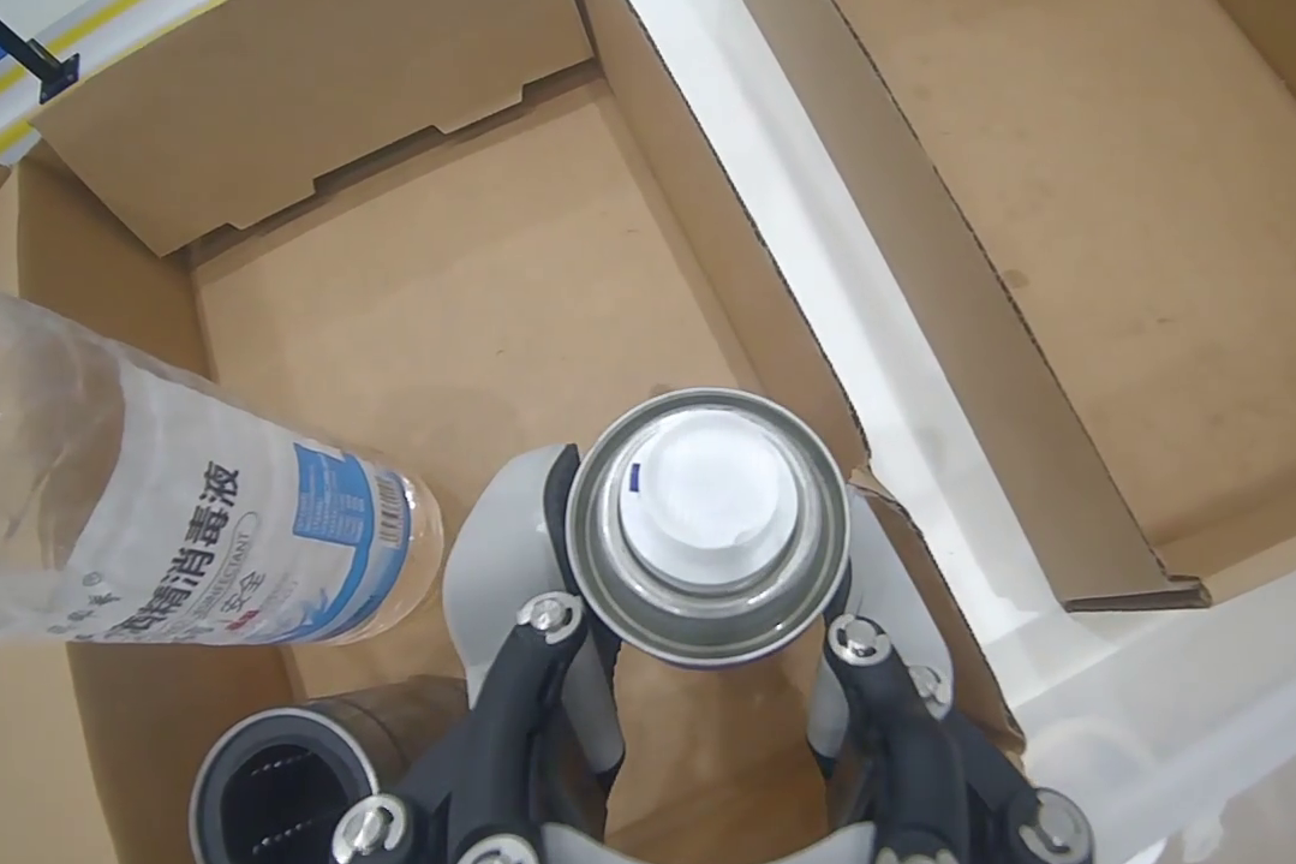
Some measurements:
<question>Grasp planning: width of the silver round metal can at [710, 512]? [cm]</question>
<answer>The silver round metal can at [710, 512]: about 4.7cm.</answer>
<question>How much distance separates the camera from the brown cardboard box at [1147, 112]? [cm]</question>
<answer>It's 22.3cm away.</answer>
